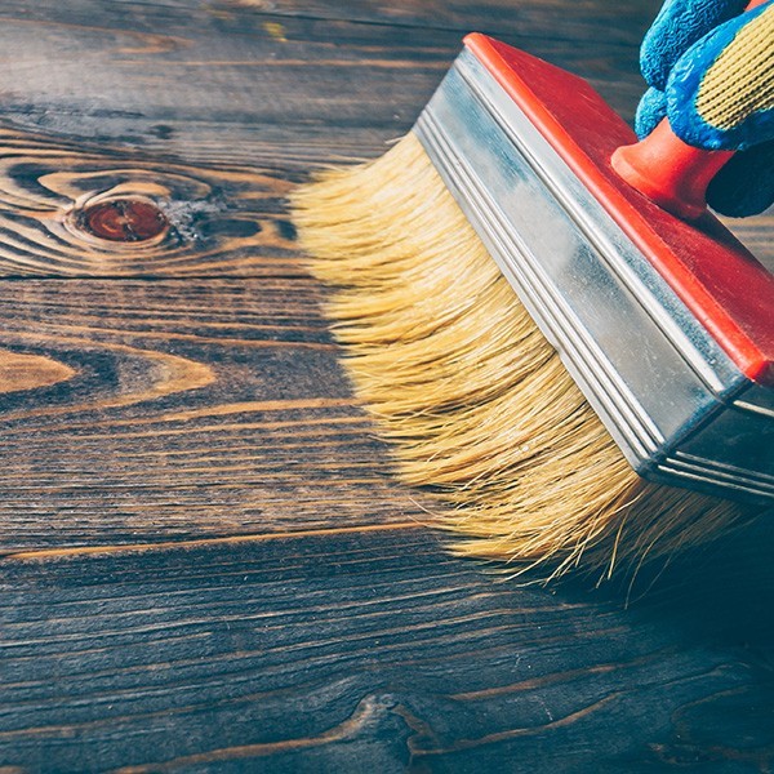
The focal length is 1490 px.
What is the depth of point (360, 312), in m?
0.479
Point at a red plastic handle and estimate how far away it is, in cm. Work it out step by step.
Location: (670, 170)
Endpoints: (617, 150), (707, 185)
Size in the image = √((707 − 617)² + (185 − 150)²) = 97 px
True size ≈ 2.7 cm
Distance = focal length × true size ÷ size in the image = 1490 × 2.7 ÷ 97 = 41.5 cm
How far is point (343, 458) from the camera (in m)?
0.433
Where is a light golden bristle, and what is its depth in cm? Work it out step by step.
Location: (479, 382)
Endpoints: (320, 177), (622, 564)
Size in the image = √((622 − 320)² + (564 − 177)²) = 491 px
True size ≈ 14.8 cm
Distance = focal length × true size ÷ size in the image = 1490 × 14.8 ÷ 491 = 44.9 cm
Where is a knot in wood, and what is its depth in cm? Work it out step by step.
Location: (124, 219)
Endpoints: (79, 218), (167, 222)
Size in the image = √((167 − 79)² + (222 − 218)²) = 88 px
True size ≈ 2.9 cm
Distance = focal length × true size ÷ size in the image = 1490 × 2.9 ÷ 88 = 49.1 cm
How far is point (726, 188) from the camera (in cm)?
42.0
